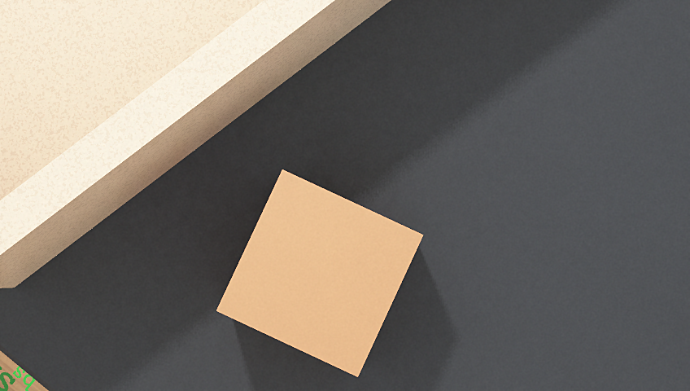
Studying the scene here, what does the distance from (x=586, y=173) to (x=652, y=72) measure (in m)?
0.04

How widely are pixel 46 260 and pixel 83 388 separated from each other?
0.153 ft

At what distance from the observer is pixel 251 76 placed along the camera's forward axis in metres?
0.44

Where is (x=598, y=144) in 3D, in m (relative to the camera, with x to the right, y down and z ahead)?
(0.089, -0.018, 0.495)

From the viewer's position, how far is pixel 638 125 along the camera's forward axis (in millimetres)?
495

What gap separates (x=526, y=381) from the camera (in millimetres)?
490

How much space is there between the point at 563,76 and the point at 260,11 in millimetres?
127

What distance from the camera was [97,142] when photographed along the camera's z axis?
0.42 metres

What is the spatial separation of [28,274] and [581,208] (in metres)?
0.19

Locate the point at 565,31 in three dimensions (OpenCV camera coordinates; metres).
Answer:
(0.078, -0.058, 0.497)

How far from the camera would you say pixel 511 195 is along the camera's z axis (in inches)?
19.44

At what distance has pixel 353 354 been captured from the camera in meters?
0.44

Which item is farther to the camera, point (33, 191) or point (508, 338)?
point (508, 338)

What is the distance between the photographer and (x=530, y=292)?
19.36 inches

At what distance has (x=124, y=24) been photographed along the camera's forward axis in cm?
49.4

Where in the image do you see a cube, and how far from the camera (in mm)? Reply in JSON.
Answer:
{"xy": [320, 273], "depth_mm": 443}

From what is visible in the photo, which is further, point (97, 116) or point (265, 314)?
point (97, 116)

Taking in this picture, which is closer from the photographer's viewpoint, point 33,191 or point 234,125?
point 33,191
